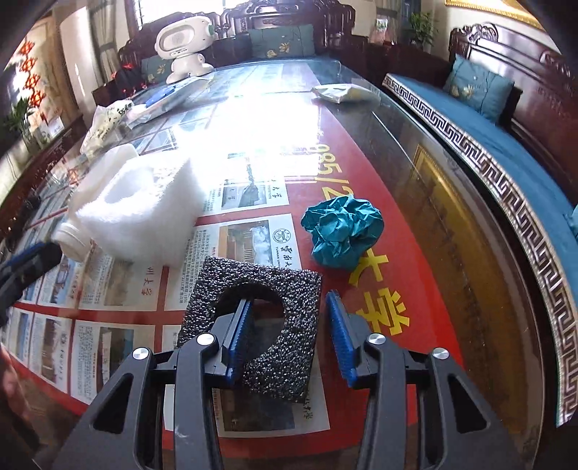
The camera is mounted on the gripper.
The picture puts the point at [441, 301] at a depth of 12 centimetres.
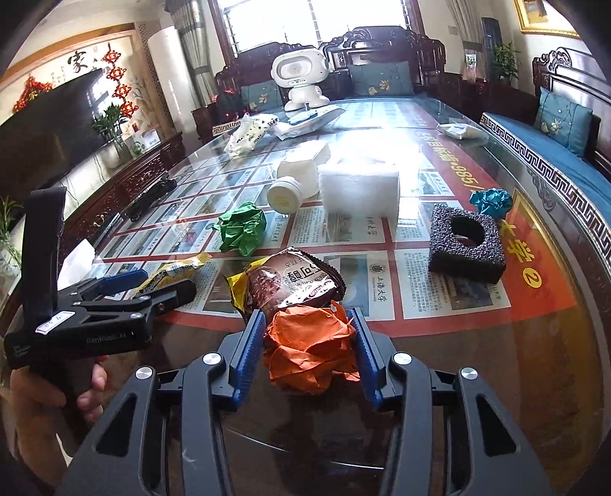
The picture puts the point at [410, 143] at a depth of 40 centimetres.
